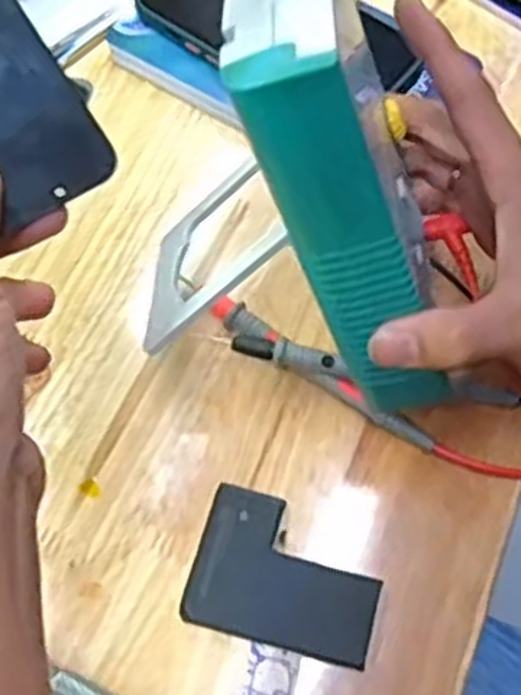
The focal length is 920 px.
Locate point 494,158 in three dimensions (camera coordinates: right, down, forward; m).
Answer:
(0.089, -0.072, 0.339)

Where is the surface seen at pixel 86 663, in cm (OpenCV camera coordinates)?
(-6.7, 12.3, 37.5)

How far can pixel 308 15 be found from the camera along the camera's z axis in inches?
10.77

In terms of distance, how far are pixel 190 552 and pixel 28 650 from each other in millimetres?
146

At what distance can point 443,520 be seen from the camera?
1.285ft

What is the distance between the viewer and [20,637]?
24.6cm

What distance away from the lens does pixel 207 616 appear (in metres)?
0.38

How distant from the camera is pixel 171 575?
38.9 centimetres

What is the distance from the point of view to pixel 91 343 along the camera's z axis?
0.44 meters

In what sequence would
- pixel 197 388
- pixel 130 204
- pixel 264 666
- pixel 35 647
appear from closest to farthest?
pixel 35 647
pixel 264 666
pixel 197 388
pixel 130 204

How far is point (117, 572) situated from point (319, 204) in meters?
0.18

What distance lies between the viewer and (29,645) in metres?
0.25

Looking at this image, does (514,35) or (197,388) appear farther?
(514,35)

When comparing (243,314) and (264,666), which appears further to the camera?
(243,314)

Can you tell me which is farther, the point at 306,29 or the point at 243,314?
the point at 243,314

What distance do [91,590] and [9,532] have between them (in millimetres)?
149

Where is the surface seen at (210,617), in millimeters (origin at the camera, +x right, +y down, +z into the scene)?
(-19, 107, 378)

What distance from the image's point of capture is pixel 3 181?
309mm

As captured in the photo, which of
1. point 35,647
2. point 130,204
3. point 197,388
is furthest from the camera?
point 130,204

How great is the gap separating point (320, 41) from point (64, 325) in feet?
0.73

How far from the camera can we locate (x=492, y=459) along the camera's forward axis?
409 millimetres

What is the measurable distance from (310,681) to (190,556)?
6.9 cm

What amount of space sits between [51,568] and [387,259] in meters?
0.19
